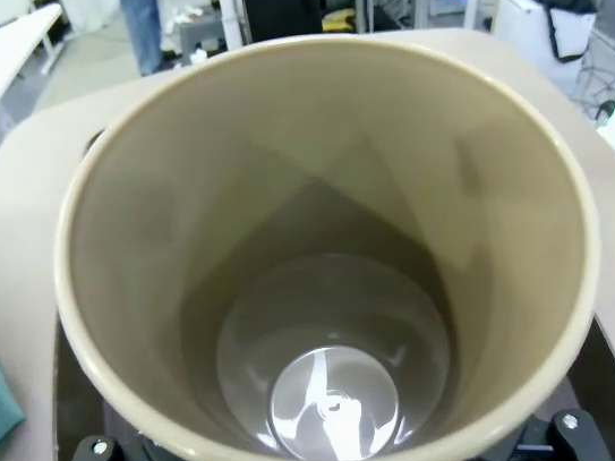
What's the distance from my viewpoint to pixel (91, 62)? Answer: 2.524 meters.
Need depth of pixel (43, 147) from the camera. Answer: 0.346 meters.
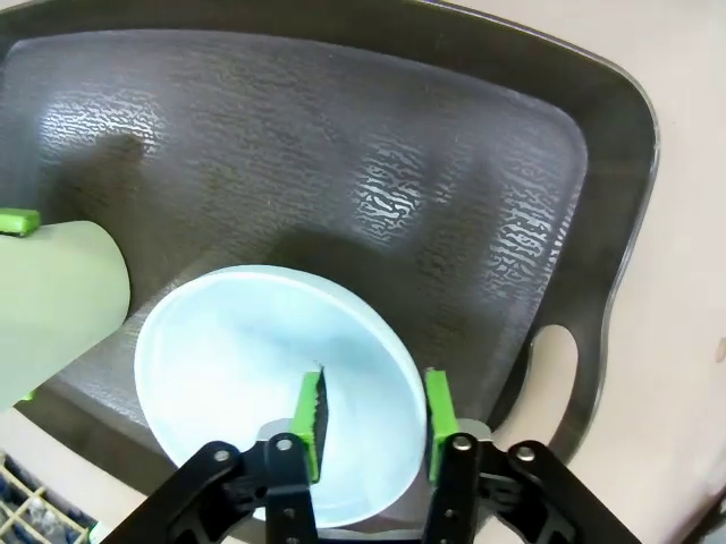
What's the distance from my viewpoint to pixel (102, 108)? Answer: 0.167 meters.
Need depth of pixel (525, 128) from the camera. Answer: 0.144 meters.
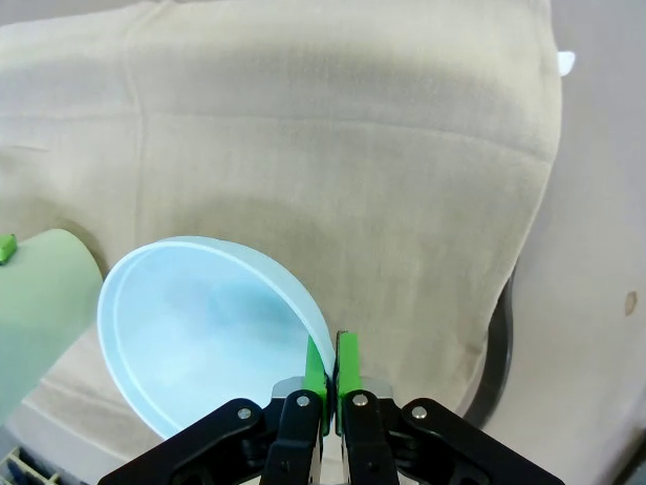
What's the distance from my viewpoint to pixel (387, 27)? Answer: 0.153 meters.
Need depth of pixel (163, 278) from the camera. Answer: 0.156 meters.
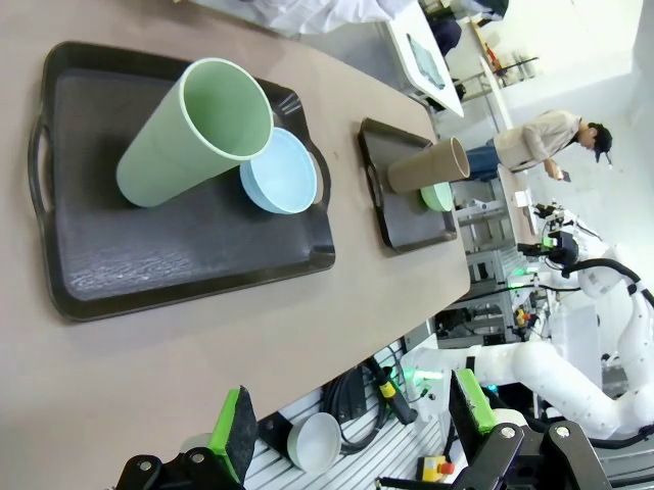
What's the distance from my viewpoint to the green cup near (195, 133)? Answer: 0.228 meters.
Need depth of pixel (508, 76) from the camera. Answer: 3.941 meters.
